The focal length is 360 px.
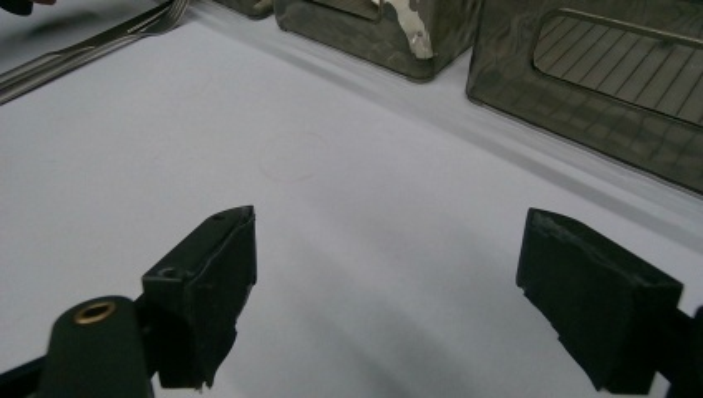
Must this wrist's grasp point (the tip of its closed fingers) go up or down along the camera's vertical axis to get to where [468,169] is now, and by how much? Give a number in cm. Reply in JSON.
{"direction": "up", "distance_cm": 2.1}

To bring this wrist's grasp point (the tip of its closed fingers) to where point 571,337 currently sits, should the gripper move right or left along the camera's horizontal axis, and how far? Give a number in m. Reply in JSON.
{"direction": "right", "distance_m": 0.039}

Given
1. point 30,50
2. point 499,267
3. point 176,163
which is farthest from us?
point 30,50

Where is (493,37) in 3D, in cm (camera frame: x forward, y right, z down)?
(18.3, 7.2, -8.2)

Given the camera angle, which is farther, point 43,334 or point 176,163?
point 176,163

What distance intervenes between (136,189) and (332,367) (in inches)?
5.66

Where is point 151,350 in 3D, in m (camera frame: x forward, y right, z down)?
(0.065, -0.036, 0.028)

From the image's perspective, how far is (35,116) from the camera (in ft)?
0.820

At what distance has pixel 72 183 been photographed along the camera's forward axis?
20.3cm

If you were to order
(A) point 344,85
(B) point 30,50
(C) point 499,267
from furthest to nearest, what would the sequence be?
(B) point 30,50
(A) point 344,85
(C) point 499,267

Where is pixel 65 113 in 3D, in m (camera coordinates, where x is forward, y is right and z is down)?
(0.249, -0.199, -0.059)

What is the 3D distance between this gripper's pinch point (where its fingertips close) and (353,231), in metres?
0.051

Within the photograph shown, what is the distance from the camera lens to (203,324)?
0.066 metres

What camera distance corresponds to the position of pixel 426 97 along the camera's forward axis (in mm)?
216

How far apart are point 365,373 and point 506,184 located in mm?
105

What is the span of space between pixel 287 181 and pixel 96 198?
0.345 ft

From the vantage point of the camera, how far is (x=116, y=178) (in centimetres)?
20.2

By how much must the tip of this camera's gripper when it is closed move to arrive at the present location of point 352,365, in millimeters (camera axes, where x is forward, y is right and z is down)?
(14, -8, 52)

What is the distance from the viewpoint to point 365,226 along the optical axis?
16.3 centimetres

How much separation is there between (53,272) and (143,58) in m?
0.192

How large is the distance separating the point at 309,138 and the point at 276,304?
98mm

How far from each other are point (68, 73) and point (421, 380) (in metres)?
0.337

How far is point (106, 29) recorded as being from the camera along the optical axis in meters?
0.325

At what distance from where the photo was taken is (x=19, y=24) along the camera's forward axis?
343 millimetres

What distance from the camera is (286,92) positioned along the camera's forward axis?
236 mm

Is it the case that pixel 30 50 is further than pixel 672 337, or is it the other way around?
pixel 30 50
